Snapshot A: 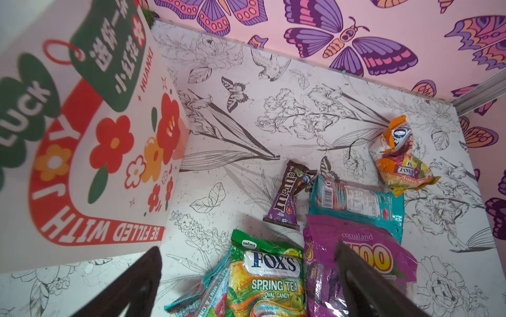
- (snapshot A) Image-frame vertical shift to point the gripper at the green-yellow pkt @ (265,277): down
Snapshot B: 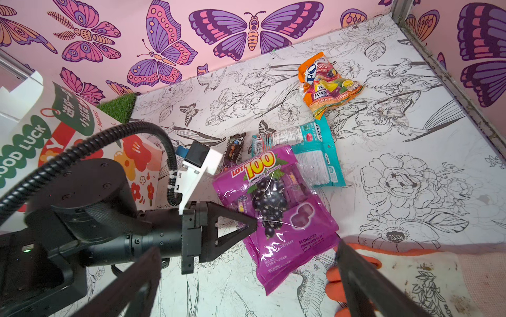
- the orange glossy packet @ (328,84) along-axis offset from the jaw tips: 0.340 metres
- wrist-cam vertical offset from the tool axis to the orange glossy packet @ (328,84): 0.044 metres up
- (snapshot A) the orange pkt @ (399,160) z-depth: 0.343 metres
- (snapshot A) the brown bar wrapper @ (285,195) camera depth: 0.311 metres
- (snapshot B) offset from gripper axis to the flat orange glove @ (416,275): 0.211 metres to the right / 0.138 metres down
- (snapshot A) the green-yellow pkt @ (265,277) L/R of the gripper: right
